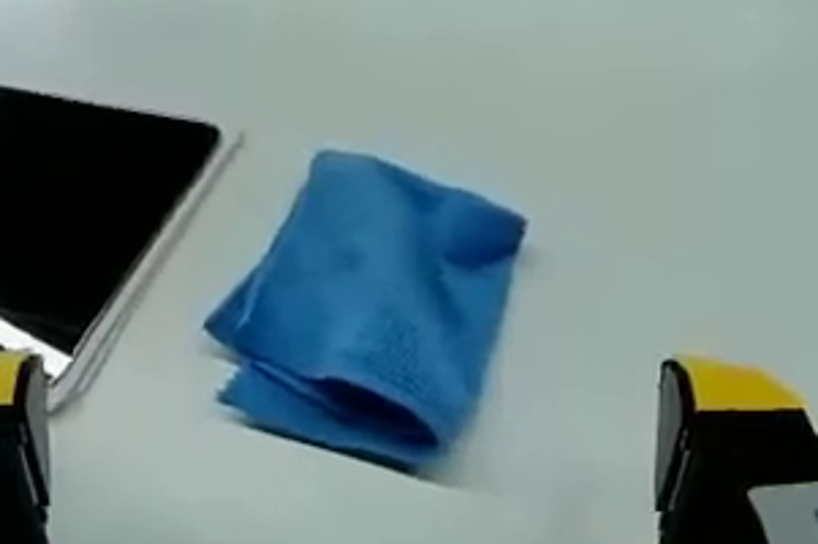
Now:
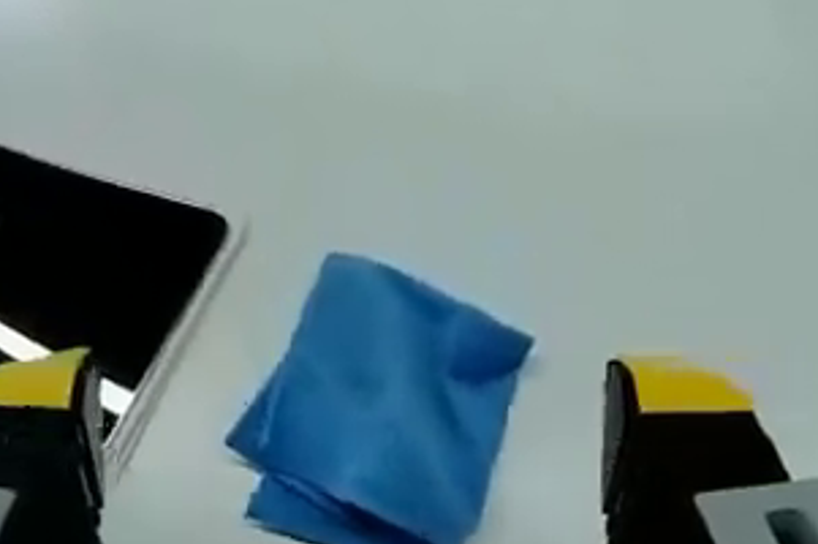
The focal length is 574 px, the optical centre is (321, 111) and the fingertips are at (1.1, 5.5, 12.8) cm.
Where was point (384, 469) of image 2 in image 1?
[371, 344]
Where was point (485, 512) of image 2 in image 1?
[482, 394]
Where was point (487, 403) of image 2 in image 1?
[483, 287]
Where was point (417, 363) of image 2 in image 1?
[409, 250]
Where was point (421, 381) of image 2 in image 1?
[414, 267]
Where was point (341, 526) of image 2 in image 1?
[323, 415]
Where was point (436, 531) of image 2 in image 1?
[429, 412]
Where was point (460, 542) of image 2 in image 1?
[456, 424]
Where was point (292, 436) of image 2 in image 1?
[274, 324]
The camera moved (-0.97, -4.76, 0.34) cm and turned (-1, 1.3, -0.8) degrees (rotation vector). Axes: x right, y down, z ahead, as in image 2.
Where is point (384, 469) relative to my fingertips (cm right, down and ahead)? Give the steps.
Match in image 1: (371, 344)
Lens distortion: too large to triangulate
Depth by eye: about 15.5 cm
Right of the camera: about 2.0 cm
Down from the camera: about 11.3 cm
From the fingertips = (right, down, depth) - fingertips = (2.0, 11.3, 15.5) - (1.1, 5.5, 12.8) = (0.9, 5.8, 2.7) cm
Would closing now pinch that exact spot? no
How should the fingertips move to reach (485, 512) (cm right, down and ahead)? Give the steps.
Match in image 1: (482, 394)
Lens distortion: too large to triangulate
Depth by eye: about 15.7 cm
Right of the camera: about 5.6 cm
Down from the camera: about 13.9 cm
From the fingertips = (right, down, depth) - fingertips = (5.6, 13.9, 15.7) - (1.1, 5.5, 12.8) = (4.5, 8.4, 2.9) cm
Would closing now pinch that exact spot? no
